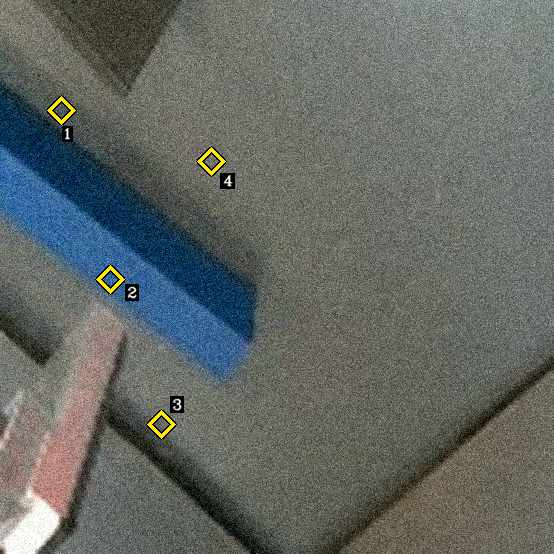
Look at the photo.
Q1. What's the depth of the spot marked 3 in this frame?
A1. 0.366 m

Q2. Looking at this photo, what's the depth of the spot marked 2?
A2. 0.294 m

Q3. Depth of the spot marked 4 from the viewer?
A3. 0.308 m

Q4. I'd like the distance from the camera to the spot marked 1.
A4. 0.303 m

